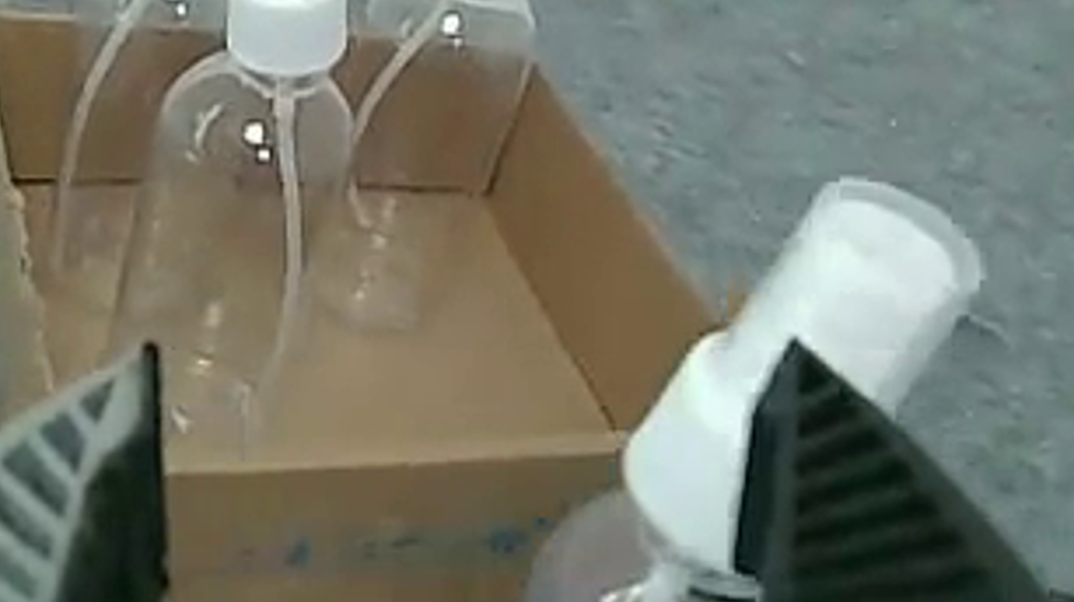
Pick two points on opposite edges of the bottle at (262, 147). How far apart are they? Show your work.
Physical span ≈ 4.1 cm
Edge pixels: (160, 120), (345, 170)
Span in pixels = √((345 - 160)² + (170 - 120)²) = 192 px
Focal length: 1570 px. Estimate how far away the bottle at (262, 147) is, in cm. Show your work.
Depth = focal length · physical span / span in pixels = 1570 · 4.1 / 192 = 33.5 cm
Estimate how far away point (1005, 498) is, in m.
0.422
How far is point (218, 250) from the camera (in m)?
0.332
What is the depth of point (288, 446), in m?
0.374
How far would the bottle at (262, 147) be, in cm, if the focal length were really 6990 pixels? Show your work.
Depth = focal length · physical span / span in pixels = 6990 · 4.1 / 192 = 149.3 cm
